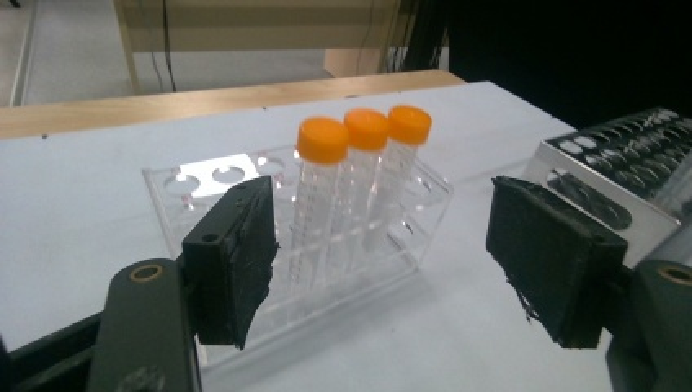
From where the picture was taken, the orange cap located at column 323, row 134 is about 5.5 inches away.
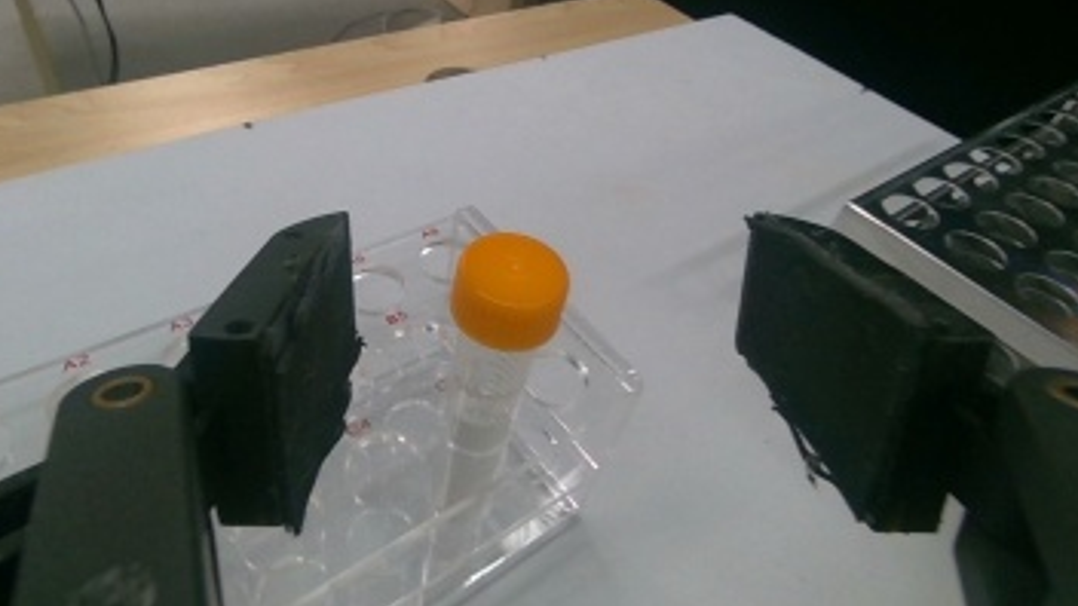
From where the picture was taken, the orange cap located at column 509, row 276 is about 4.7 inches away.
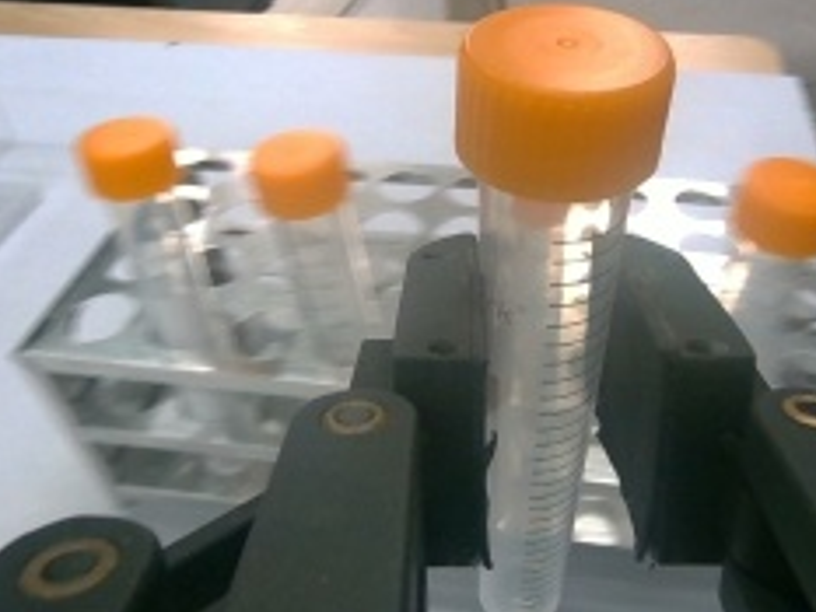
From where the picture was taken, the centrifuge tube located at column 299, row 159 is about 6.2 inches away.
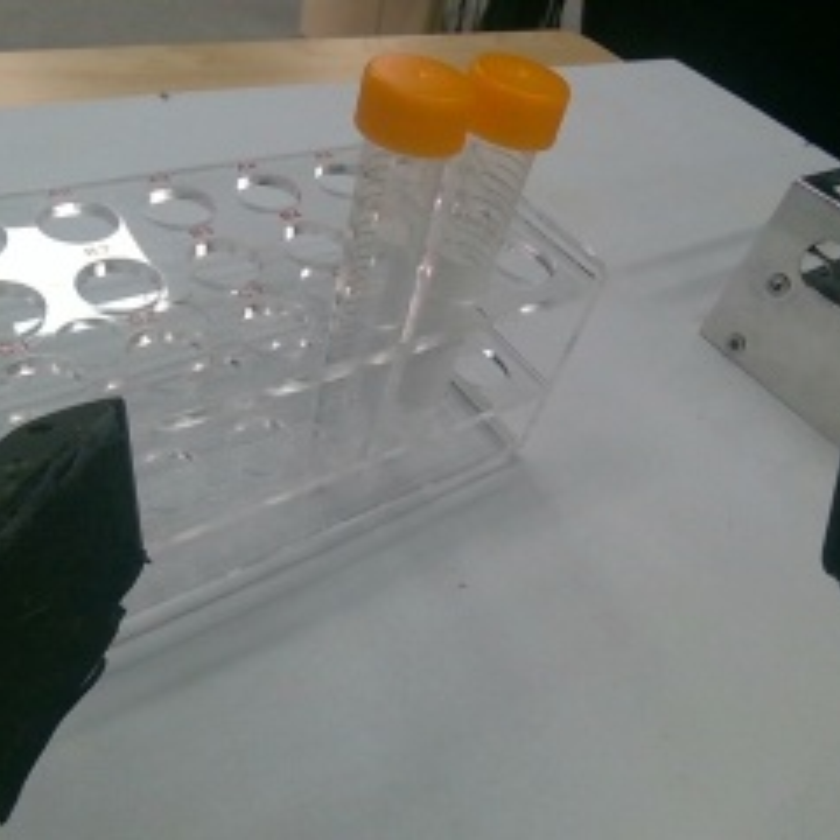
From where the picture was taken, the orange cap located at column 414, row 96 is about 5.2 inches away.
